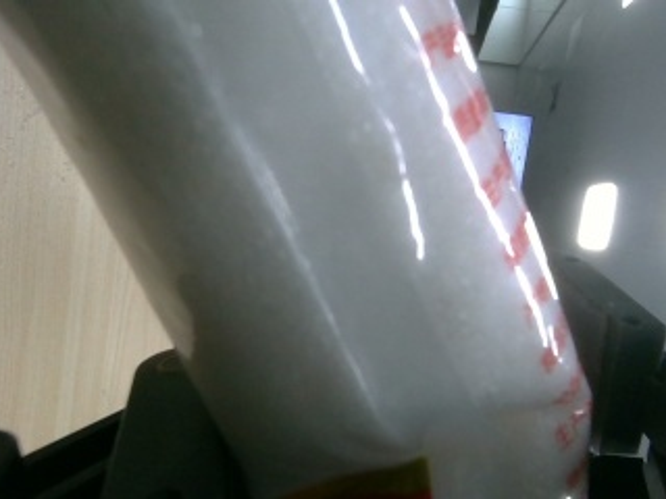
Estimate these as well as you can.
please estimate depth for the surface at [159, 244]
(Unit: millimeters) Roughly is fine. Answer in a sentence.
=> Measured from the camera, the surface at [159, 244] is 55 mm away.
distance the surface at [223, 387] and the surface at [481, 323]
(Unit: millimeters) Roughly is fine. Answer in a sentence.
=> The direct distance between the surface at [223, 387] and the surface at [481, 323] works out to 35 mm.
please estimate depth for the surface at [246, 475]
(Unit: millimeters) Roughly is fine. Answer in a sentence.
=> Seen from the camera, the surface at [246, 475] lies at a depth of 64 mm.
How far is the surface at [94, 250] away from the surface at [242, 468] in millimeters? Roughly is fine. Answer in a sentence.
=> The straight-line distance between the surface at [94, 250] and the surface at [242, 468] is 253 mm.
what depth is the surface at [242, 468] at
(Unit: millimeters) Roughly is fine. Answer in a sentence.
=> The camera's distance to the surface at [242, 468] comes out to 64 mm.
